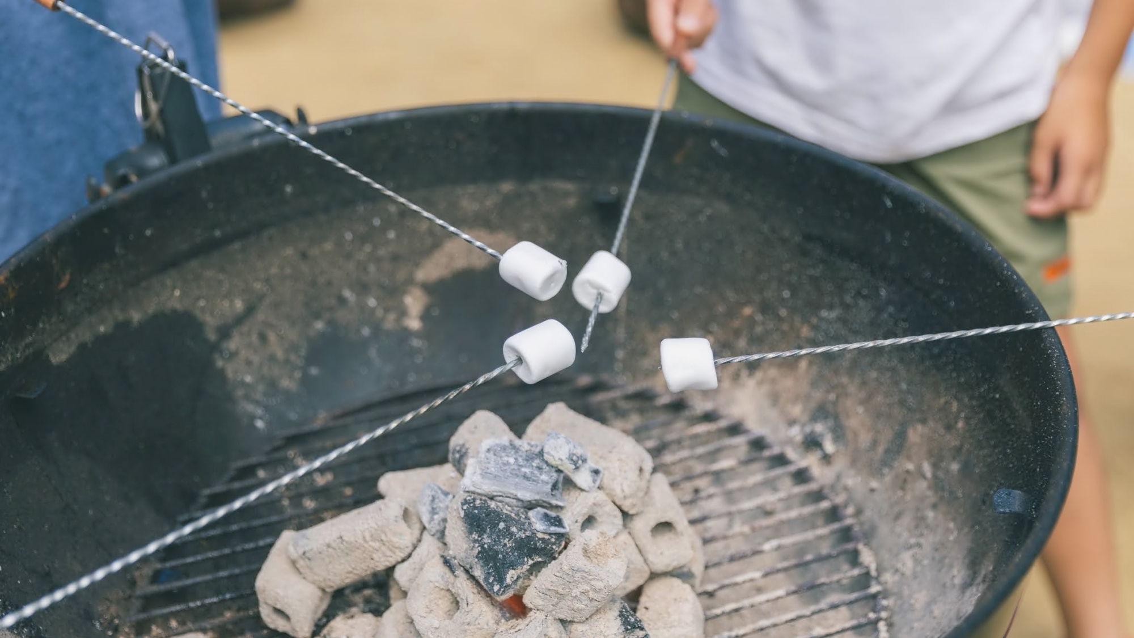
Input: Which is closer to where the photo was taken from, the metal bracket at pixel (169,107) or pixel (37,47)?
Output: metal bracket at pixel (169,107)
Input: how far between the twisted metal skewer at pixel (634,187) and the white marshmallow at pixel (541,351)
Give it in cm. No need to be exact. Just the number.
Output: 16
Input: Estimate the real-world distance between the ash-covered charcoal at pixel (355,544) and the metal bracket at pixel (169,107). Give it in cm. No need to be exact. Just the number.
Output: 30
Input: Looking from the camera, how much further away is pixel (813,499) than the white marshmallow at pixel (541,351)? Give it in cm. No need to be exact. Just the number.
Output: 18
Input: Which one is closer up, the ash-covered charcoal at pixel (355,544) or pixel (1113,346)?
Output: ash-covered charcoal at pixel (355,544)
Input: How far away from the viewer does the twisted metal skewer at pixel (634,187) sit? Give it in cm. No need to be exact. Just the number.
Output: 75
